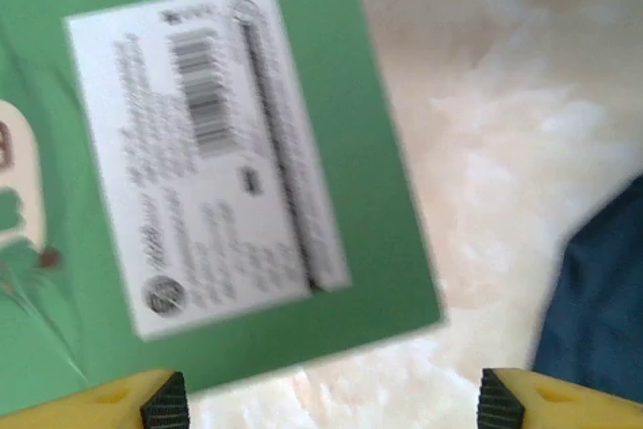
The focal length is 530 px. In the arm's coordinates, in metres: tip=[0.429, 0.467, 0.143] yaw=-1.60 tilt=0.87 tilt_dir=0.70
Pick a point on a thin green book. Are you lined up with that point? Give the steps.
Thin green book: at (150, 175)
Going straight down, the gripper lands at: (543, 335)
Error right in the picture ≈ -0.033 m
Error up in the picture ≈ 0.041 m
Picture right, in the arm's axes = (cos(yaw), sin(yaw)) = (cos(-1.60), sin(-1.60)) = (-0.029, -1.000)
Picture up, in the arm's axes = (-sin(yaw), cos(yaw)) = (1.000, -0.029)
Move = error right · picture right + error up · picture up = -0.033 · (-0.029, -1.000) + 0.041 · (1.000, -0.029) = (0.042, 0.032) m
Goal = tip + move = (0.429, 0.467) + (0.042, 0.032) = (0.471, 0.499) m
Distance to move = √(0.042² + 0.032²) = 0.053 m
Lined up (within 0.02 m)? 0.053 ≥ 0.02, so no
